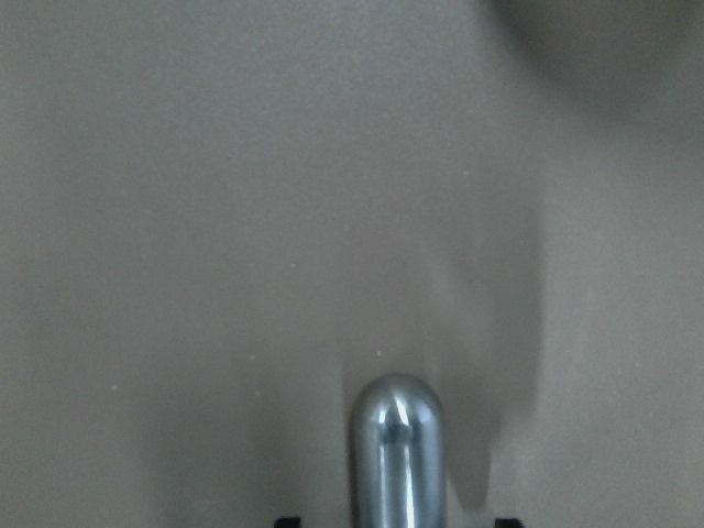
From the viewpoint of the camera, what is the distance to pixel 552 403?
154 mm

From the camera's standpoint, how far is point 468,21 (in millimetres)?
131

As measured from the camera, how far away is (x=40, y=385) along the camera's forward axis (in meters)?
0.143

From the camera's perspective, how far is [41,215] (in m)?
0.134

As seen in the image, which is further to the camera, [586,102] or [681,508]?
[681,508]

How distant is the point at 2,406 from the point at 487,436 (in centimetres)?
14.1

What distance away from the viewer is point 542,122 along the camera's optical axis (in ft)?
0.451

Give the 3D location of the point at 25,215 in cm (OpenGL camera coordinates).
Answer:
(-8.6, 1.2, -13.4)

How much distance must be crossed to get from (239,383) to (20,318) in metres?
0.062

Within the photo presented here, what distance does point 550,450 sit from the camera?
0.157 meters

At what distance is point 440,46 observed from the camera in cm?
13.2

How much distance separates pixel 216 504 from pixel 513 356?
99 millimetres

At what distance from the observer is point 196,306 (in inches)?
5.56

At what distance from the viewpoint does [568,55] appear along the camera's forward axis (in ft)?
0.441

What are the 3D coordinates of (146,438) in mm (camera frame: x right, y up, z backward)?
(-60, -51, -148)

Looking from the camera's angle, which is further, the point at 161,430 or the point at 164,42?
the point at 161,430

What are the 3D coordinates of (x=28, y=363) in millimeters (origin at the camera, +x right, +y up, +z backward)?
(-91, -28, -141)

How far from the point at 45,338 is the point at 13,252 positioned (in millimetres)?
25

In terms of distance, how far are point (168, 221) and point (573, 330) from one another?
0.119m

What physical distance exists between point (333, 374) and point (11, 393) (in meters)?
0.091

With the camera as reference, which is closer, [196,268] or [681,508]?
[196,268]
